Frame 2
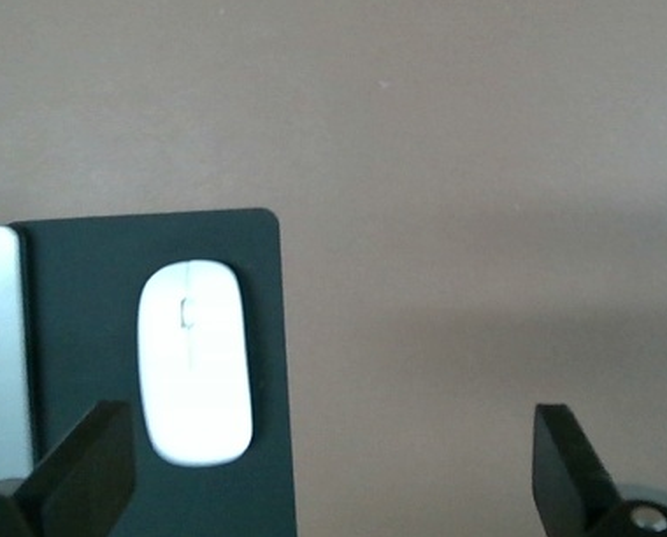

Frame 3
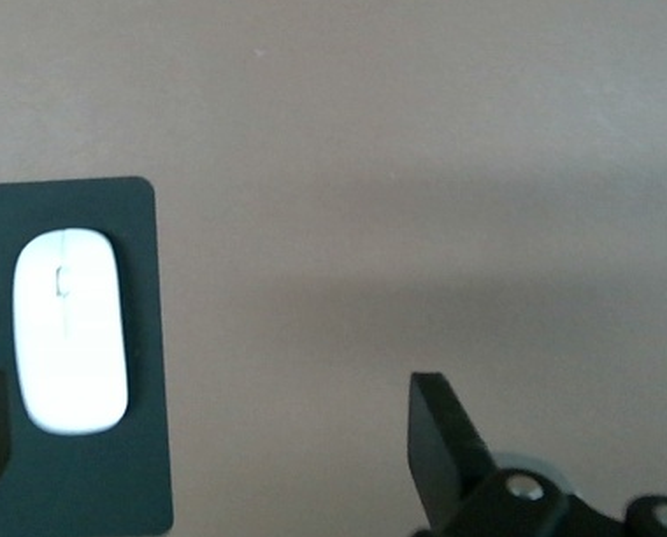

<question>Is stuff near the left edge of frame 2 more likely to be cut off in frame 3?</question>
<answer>yes</answer>
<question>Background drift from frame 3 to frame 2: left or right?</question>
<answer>right</answer>
